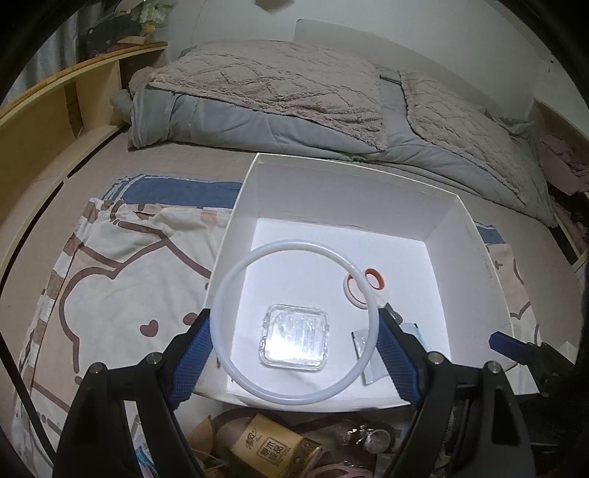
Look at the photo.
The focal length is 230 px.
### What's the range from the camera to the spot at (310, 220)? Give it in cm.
It's roughly 35.0 cm from the lens.

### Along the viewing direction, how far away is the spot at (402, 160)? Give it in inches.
Looks like 22.6 in.

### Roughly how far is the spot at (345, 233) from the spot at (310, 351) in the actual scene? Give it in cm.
About 19.3 cm apart.

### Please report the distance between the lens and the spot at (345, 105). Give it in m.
I'd say 0.504 m.

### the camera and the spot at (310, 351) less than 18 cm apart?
No

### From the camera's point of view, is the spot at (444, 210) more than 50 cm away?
No

